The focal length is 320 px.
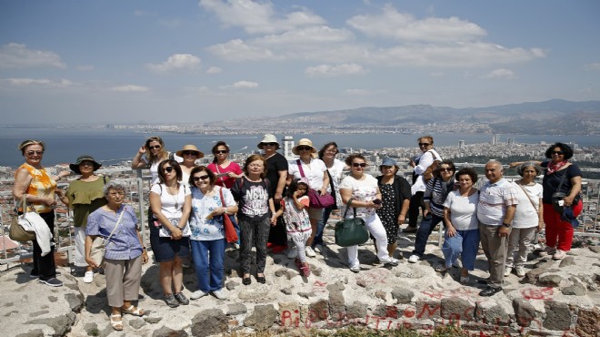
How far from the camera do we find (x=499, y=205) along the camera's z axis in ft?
14.3

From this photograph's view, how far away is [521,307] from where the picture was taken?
4.42 m

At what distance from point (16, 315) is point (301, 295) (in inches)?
133

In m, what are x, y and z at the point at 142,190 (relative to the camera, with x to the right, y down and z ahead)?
(-2.47, 0.35, 5.08)

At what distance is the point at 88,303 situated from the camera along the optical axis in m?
4.34

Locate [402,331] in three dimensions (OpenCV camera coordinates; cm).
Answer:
(145, 230, 459)

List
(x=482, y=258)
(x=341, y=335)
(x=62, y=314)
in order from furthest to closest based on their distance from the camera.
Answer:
(x=482, y=258), (x=341, y=335), (x=62, y=314)

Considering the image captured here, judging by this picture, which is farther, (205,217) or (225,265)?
(225,265)

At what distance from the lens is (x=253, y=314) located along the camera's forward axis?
4.40 m

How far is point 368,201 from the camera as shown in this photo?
4.67m

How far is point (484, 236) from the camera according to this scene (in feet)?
15.1

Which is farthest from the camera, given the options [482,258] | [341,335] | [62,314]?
[482,258]

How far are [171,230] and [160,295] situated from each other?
4.31 feet

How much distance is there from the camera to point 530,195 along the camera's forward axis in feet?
15.8

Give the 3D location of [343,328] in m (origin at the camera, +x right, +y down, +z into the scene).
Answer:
(0.61, 2.26, 4.61)

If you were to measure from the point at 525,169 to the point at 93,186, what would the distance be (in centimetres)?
605

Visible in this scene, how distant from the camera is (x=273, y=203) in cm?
469

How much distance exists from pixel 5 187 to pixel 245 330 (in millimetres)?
6273

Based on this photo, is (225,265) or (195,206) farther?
(225,265)

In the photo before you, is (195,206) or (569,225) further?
(569,225)

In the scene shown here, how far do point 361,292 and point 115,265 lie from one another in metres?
3.28

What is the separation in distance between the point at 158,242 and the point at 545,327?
524 cm

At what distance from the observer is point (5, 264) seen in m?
4.73
